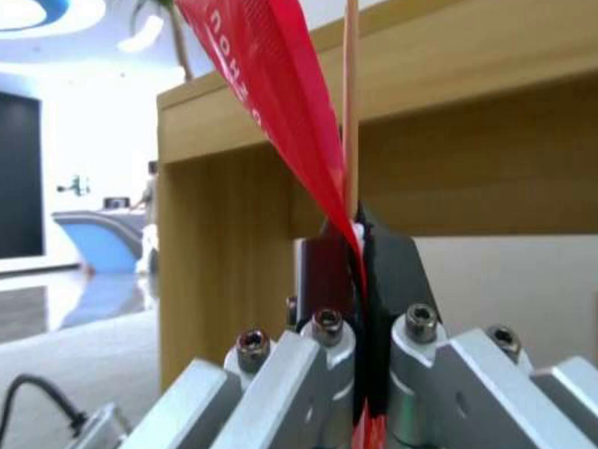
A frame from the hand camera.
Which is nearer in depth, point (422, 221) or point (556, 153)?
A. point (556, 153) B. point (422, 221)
A

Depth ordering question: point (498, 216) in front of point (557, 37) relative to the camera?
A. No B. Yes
A

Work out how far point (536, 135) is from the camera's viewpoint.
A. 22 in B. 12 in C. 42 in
A

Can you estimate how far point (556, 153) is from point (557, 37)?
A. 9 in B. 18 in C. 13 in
C

